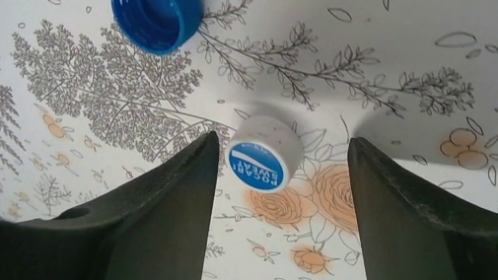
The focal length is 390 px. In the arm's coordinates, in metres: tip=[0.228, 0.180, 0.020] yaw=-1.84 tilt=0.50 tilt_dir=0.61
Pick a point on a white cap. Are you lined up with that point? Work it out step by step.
White cap: pixel (263, 151)
Where the gripper would land: (283, 142)
Gap right in the image ≈ -0.004 m
Gap up in the image ≈ 0.000 m
Image right, in the arm's axes = (cos(yaw), sin(yaw)) = (cos(-1.84), sin(-1.84)) = (-0.266, -0.964)
Image up, in the arm's axes = (-sin(yaw), cos(yaw)) = (0.964, -0.266)
Move = gap right · image right + gap up · image up = -0.004 · (-0.266, -0.964) + 0.000 · (0.964, -0.266) = (0.001, 0.004) m
Target = tip + move = (0.228, 0.180) + (0.001, 0.004) = (0.229, 0.184) m
Distance to move = √(0.001² + 0.004²) = 0.004 m
Lined up (within 0.02 m)? 0.004 < 0.02, so yes
